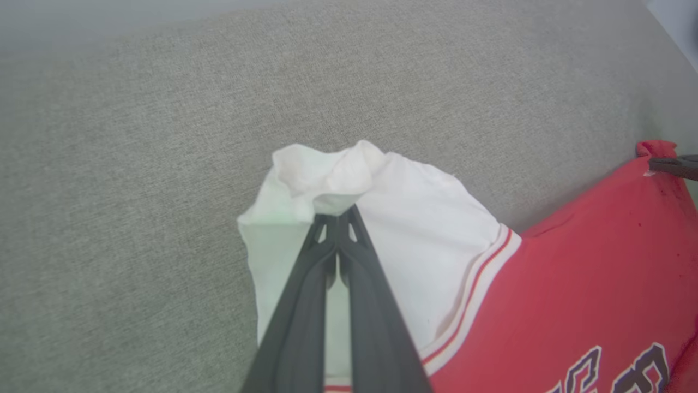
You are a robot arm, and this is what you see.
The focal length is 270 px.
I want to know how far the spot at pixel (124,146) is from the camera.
16.5 centimeters
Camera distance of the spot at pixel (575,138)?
25.2 centimeters
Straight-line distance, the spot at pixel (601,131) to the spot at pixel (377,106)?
24.4 centimeters
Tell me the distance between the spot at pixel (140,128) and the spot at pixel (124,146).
1.5 centimeters
